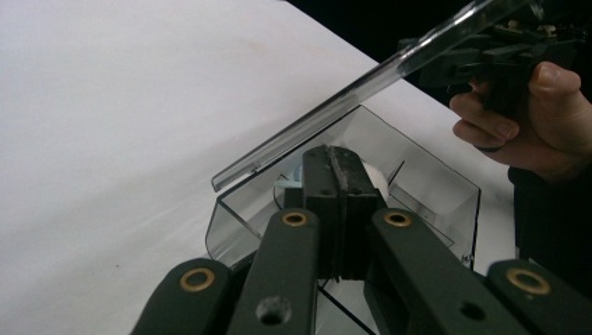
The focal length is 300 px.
### Measure point column 130, row 270 to the box located at column 432, row 189, straight line. Use cm. Just the number.
23.6

### Report the depth value at the box located at column 432, row 189. Use cm. Just the number.
26.7

### Can you tell how far point column 490, row 203 is from the camera, in cm? Just the number.
33.6

### Quick check: how far is point column 337, row 293 from point column 490, row 203, in cm? Just the number.
25.4

### How much more distant from the viewpoint is point column 337, row 293 than point column 6, row 237, in cm? Just the number.
4.4

### How much distance separates the camera from point column 4, row 201, in cm? Just the number.
14.1

### Is it point column 92, row 158 or point column 416, row 101 that's closer to the camera?
point column 92, row 158

